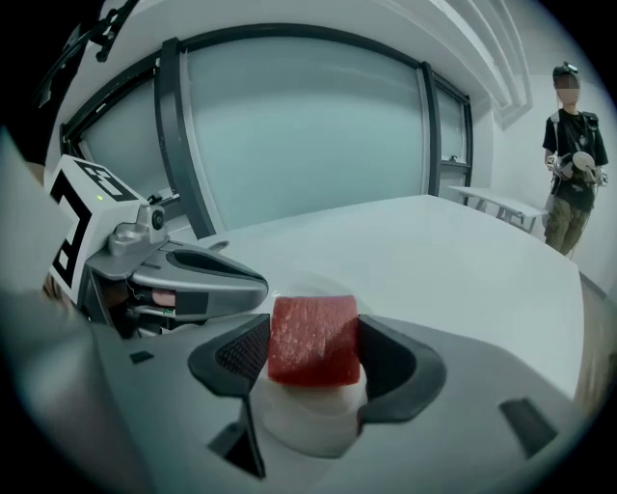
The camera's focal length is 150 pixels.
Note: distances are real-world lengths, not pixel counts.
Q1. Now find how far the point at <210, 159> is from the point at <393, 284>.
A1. ~84.3 centimetres

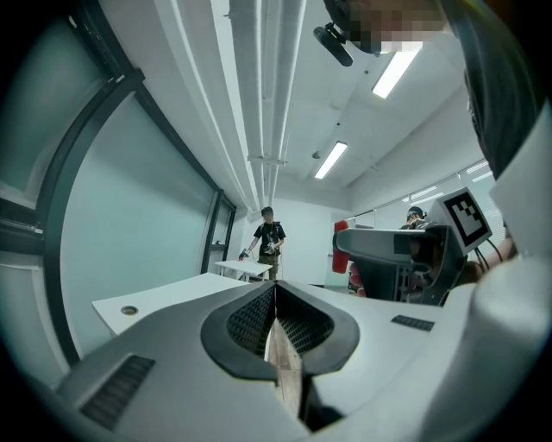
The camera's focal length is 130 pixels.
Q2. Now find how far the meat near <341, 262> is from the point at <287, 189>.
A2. ~408.3 centimetres

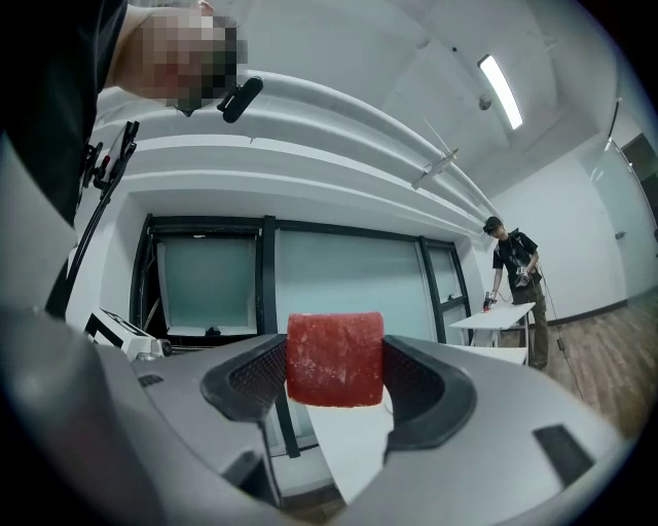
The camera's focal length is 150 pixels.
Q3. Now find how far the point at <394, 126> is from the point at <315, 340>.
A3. ~102.8 centimetres

